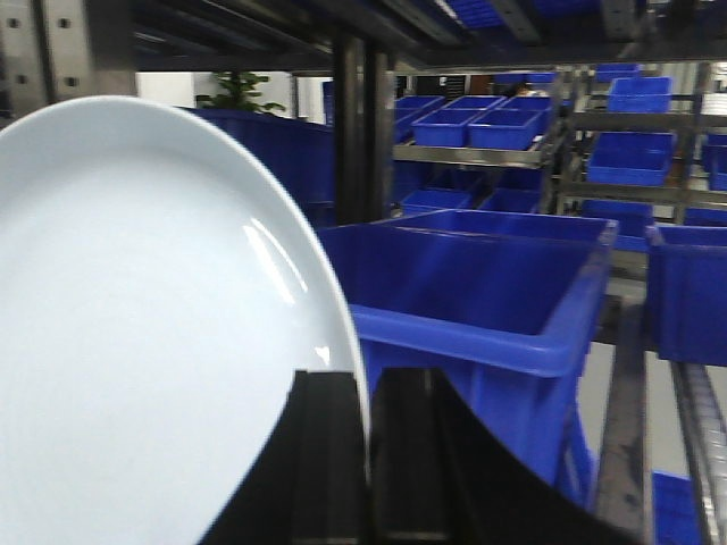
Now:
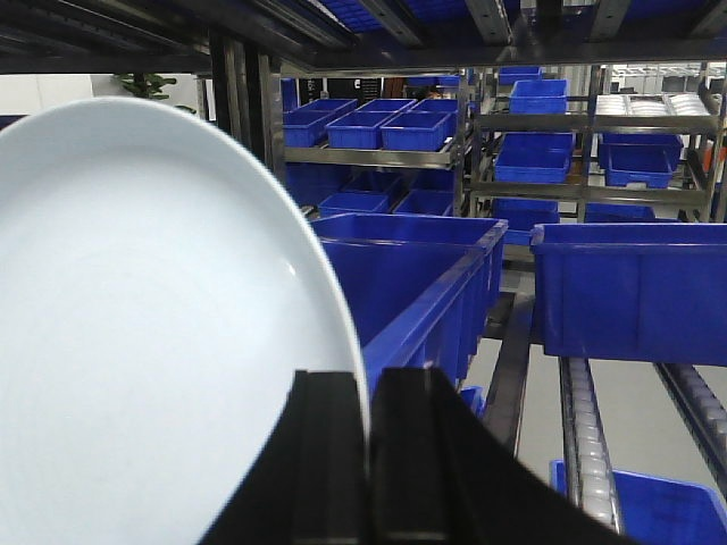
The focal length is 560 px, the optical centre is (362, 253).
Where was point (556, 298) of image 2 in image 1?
[676, 303]
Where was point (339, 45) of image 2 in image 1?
[454, 43]
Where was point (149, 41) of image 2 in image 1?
[271, 40]
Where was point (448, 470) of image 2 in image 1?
on the gripper
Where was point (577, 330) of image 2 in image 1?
[698, 338]
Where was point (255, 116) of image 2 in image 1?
[369, 112]
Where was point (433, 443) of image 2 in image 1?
on the gripper
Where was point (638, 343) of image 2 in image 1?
out of view
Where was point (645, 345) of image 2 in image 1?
out of view
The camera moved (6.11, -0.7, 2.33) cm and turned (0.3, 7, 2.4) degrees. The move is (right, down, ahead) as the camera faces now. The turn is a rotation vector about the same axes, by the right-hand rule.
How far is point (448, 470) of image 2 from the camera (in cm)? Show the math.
Match in image 1: it moves with the camera, so can't triangulate
Depth by eye ≈ 8.5 cm
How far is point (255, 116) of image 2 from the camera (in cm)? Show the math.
Match in image 1: (369, 112)
Lens distortion: small
With the camera's turn undone = (369, 112) rotated by (-0.3, -7, -2.4) degrees = (294, 115)
Parallax in x = 294 − 255 = 39 px
Pixels from centre = 294 − 362 = -68 px
Depth = (focal length × move right − pixels from centre × move ahead) / parallax = (560 × 6.11 − (-68) × 2.33) / 39 = (3421.6 − (-158.44)) / 39 = 3580.04 / 39 = 91.8 cm
